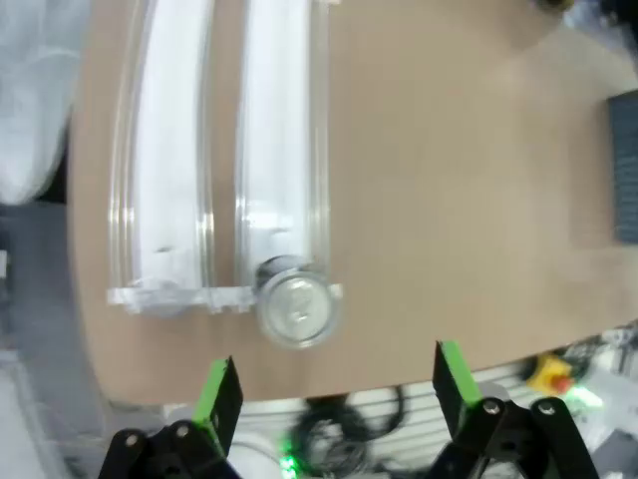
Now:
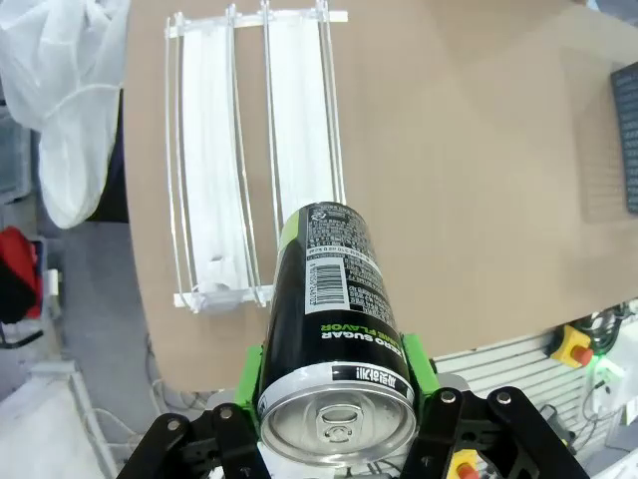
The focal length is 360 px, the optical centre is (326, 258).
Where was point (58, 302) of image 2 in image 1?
[5, 286]
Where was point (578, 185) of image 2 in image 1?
[571, 205]
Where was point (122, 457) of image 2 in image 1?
[63, 455]
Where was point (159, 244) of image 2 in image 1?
[103, 228]
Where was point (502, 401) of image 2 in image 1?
on the gripper
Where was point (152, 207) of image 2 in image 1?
[98, 182]
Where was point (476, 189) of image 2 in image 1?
[467, 198]
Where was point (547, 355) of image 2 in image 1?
[521, 382]
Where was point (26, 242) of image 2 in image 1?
out of view
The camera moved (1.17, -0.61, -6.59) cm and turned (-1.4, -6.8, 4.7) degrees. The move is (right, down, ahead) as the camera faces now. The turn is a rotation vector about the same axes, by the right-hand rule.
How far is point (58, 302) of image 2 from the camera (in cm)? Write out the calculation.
Match in image 1: (5, 286)
Lens distortion: too large to triangulate
Depth by eye ≈ 122.6 cm
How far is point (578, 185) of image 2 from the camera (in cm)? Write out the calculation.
Match in image 1: (571, 205)
Lens distortion: too large to triangulate
Depth by eye ≈ 48.8 cm
